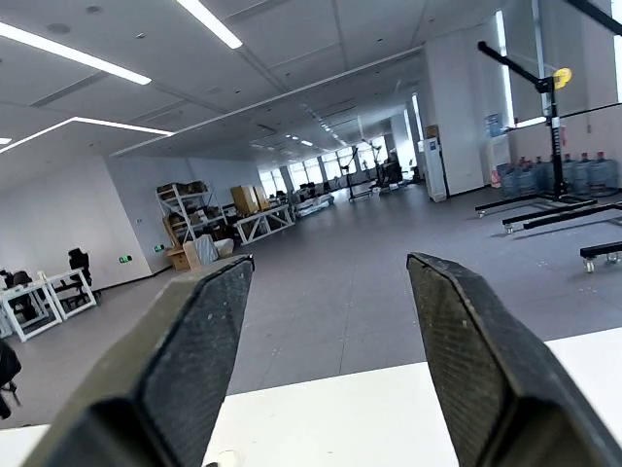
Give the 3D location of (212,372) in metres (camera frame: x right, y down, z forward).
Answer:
(-0.027, 0.030, 0.072)

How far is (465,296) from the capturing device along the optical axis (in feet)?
0.214

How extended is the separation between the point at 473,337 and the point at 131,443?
66 mm

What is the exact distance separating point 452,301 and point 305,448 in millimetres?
373

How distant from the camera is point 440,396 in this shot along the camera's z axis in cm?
7.7

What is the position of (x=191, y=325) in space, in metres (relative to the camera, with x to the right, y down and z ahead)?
(-0.028, 0.017, 0.063)

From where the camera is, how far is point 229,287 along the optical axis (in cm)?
8.3

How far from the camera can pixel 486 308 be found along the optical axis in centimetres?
6.2

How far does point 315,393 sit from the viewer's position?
0.443 meters

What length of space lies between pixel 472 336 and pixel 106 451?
0.223 ft

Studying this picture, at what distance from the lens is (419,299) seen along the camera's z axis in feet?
0.290

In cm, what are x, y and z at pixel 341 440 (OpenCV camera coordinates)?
(2.2, 23.0, 35.4)

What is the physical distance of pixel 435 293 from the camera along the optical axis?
0.076m

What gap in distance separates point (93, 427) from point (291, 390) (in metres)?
0.461

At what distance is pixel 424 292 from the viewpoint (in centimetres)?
8.3

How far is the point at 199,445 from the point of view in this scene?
0.065m
